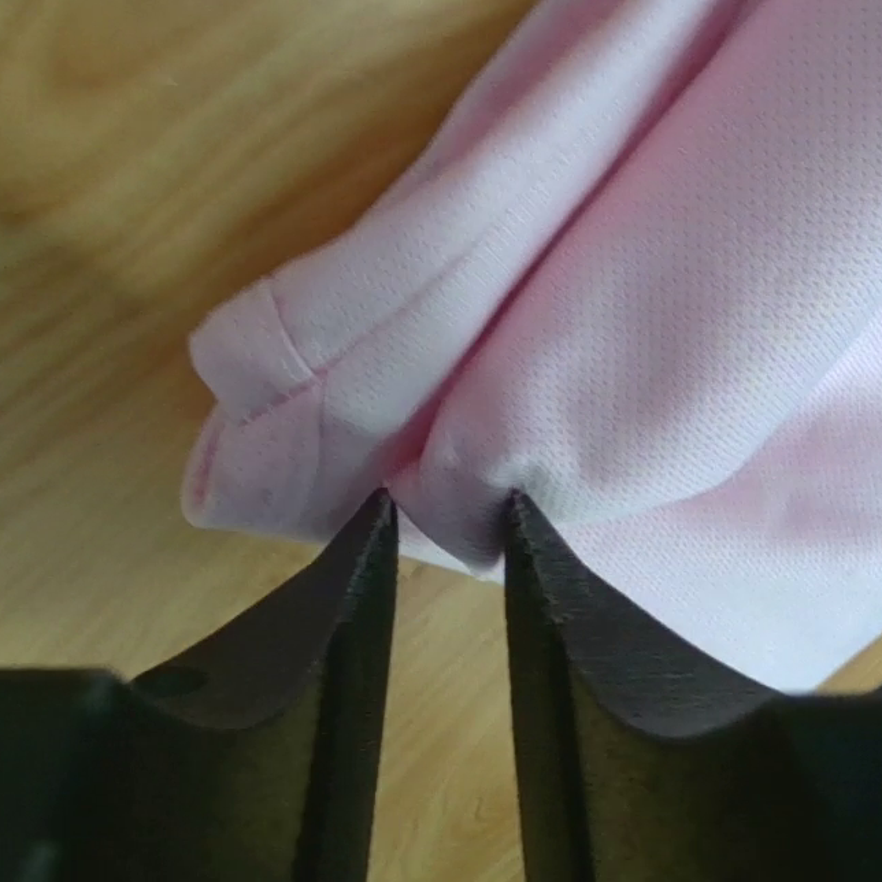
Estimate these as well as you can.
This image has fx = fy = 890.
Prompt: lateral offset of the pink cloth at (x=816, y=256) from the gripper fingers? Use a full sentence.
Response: The left/right displacement of the pink cloth relative to the tool tip is 53 mm to the right.

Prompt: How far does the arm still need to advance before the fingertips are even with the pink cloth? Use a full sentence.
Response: The axial distance from the jaws to the pink cloth is 18 mm.

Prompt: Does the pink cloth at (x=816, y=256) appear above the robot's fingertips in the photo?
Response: Yes.

